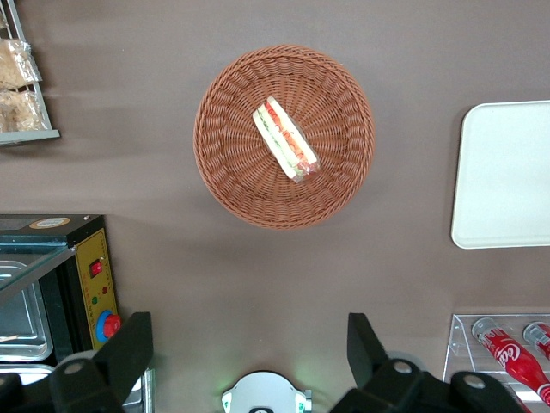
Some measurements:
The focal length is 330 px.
closer one (the cream tray at (506, 175), the sandwich at (285, 138)) = sandwich
camera depth of the red button at (96, 267) (centimetres) = 61
camera-to-round reddish-brown basket at (232, 181) distance (centimetres) = 59
